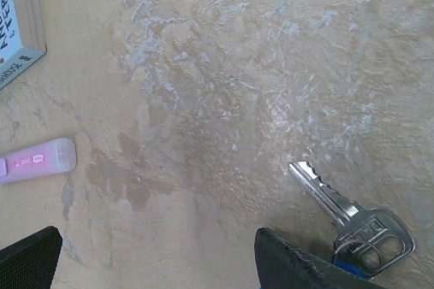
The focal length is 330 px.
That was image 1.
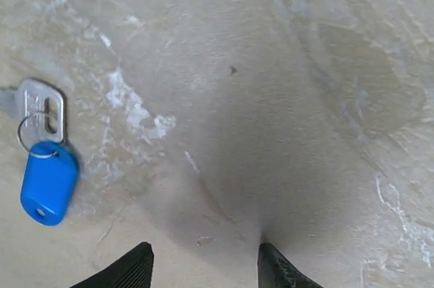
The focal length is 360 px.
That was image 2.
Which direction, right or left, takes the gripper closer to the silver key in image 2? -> left
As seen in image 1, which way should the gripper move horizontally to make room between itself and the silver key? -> left
